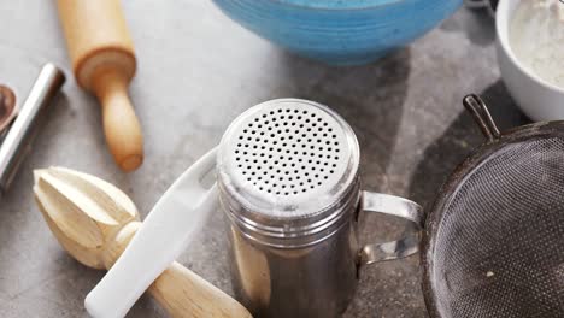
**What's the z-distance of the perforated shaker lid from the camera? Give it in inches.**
Approximately 24.6 inches.

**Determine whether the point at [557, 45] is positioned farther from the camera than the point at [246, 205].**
Yes.

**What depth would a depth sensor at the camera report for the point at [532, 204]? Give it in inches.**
Approximately 26.8 inches.

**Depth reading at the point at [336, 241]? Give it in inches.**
Approximately 24.9 inches.

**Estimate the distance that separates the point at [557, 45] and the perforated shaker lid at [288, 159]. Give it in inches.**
Approximately 7.2 inches.

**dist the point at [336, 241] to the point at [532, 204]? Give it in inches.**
Approximately 4.6 inches.

